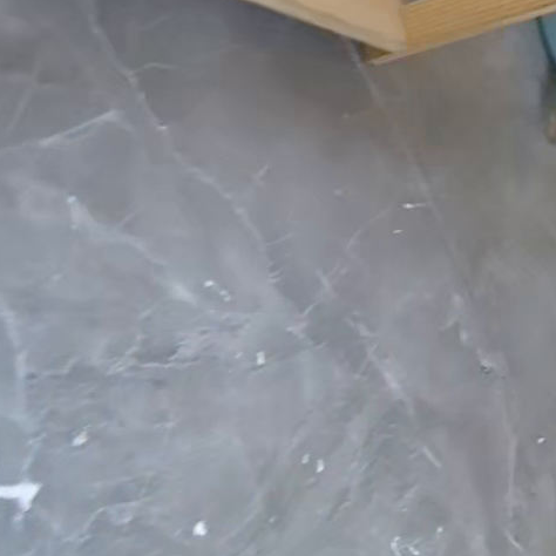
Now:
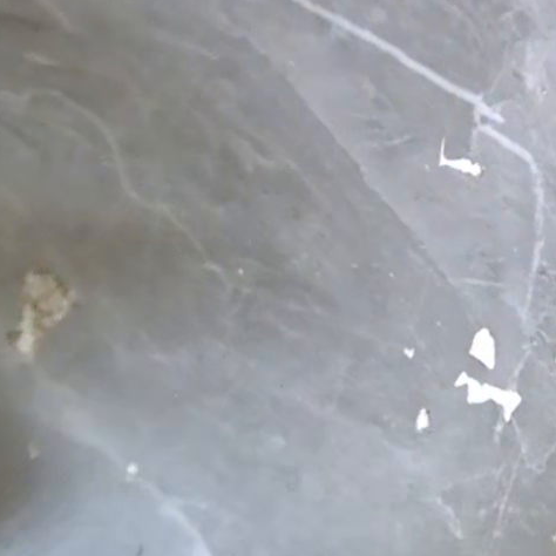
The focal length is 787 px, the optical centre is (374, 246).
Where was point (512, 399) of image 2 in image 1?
[27, 490]
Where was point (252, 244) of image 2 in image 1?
out of view
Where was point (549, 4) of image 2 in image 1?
out of view
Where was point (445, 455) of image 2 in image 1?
out of view
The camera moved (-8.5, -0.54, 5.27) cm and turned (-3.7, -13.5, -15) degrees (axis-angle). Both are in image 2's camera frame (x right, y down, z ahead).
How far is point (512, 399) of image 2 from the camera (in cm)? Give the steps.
Match in image 1: (27, 490)
Lens distortion: small, but non-square pixels can throw off triangulation
Estimated depth ≈ 18.3 cm
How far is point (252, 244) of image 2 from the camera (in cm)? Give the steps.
Match in image 1: out of view, so can't triangulate
Estimated depth ≈ 13.0 cm
